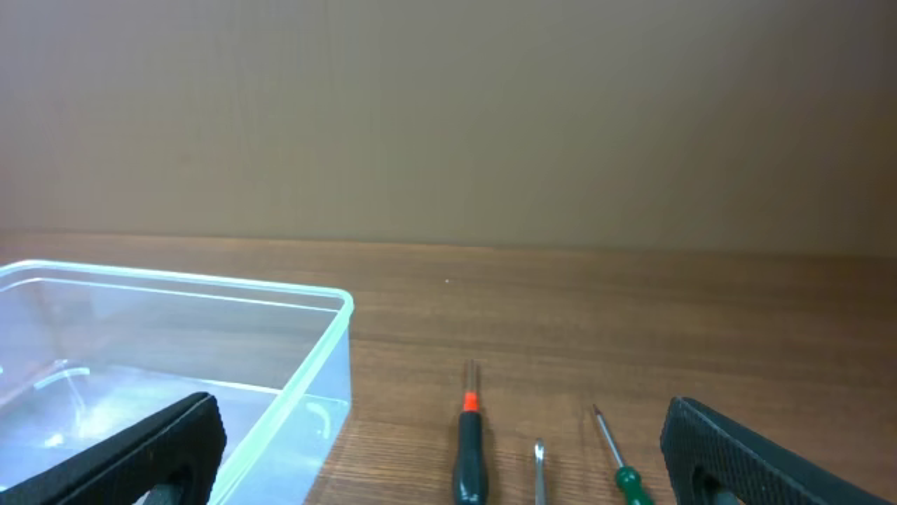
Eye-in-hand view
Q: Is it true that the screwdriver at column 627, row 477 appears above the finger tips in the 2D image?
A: no
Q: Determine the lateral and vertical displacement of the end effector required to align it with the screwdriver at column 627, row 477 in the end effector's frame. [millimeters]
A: right 115 and down 178
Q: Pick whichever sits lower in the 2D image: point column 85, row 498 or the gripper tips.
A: point column 85, row 498
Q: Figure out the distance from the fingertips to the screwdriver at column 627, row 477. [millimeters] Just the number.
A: 249
